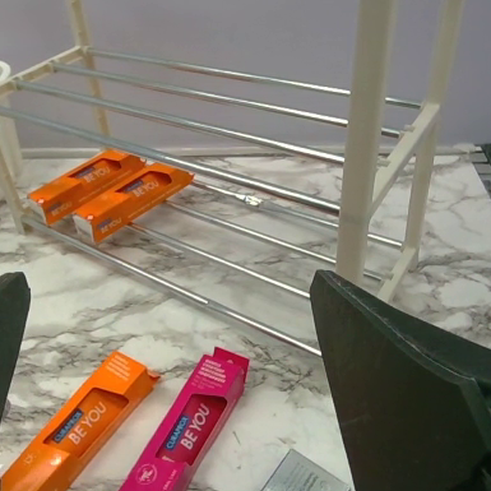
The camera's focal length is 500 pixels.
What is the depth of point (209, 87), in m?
0.75
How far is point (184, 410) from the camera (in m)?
0.41
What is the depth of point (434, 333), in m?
0.09
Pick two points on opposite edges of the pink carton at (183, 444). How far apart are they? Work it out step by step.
Actual size ≈ 4.1 cm
Edges: (159, 429), (203, 457)
Apparent size = √((203 - 159)² + (457 - 429)²) = 52 px
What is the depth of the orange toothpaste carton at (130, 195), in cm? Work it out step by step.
Actual size ≈ 4.8 cm
Edges: (122, 181), (142, 213)
Apparent size = √((142 - 122)² + (213 - 181)²) = 38 px
Distance from the camera = focal length × actual size / apparent size = 500 × 4.8 / 38 = 63.2 cm
